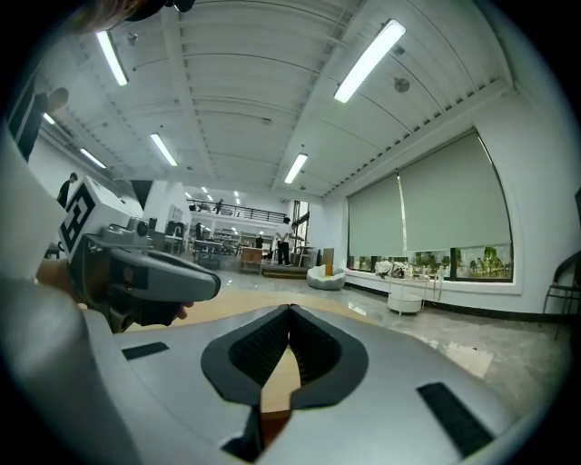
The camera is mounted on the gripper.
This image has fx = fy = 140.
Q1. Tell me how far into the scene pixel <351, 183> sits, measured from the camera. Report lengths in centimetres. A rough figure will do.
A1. About 337cm.

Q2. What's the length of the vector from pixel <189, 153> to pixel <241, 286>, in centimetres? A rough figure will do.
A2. Around 350cm.

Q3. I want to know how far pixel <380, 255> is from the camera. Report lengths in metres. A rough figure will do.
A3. 2.64m.

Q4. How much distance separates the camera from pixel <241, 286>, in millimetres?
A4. Depth: 2391mm.

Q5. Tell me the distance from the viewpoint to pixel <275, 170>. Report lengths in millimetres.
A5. Roughly 3477mm.

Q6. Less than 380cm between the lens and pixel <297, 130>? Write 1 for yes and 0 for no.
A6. 1

